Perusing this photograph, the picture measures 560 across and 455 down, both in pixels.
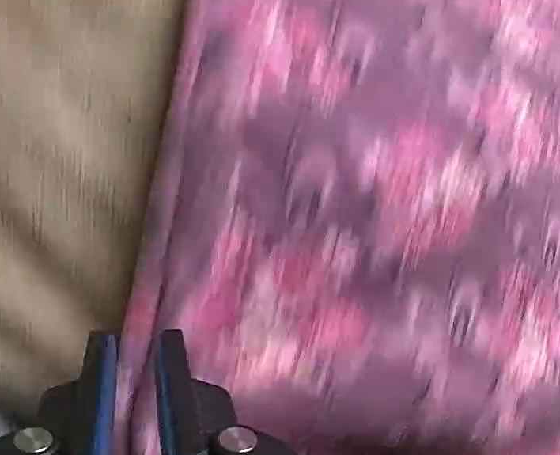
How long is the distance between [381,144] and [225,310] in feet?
0.273

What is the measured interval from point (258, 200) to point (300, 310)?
0.132 feet

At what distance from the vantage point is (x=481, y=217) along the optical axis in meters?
0.189

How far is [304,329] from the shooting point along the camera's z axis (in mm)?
164

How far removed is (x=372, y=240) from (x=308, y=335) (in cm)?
4.1

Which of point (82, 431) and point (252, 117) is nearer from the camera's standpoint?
point (82, 431)

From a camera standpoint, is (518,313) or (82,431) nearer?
(82,431)

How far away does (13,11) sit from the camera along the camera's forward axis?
167 millimetres

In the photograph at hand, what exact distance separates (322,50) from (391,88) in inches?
1.22

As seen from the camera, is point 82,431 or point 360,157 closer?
point 82,431

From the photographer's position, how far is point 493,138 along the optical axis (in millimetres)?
197

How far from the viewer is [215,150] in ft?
0.534

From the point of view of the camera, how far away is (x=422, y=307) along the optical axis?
0.176 m

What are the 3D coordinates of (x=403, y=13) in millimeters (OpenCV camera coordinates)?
(59, -90, 194)

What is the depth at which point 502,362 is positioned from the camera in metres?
0.178

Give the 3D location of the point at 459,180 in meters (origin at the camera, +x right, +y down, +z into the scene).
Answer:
(0.074, -0.018, 0.187)

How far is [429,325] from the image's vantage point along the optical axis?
17.6 cm

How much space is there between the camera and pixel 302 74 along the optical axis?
17.5 centimetres

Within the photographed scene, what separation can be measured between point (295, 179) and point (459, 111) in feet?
0.273

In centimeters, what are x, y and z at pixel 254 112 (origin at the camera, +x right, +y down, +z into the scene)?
(-0.8, -4.0, 16.6)

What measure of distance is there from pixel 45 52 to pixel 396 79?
143 mm
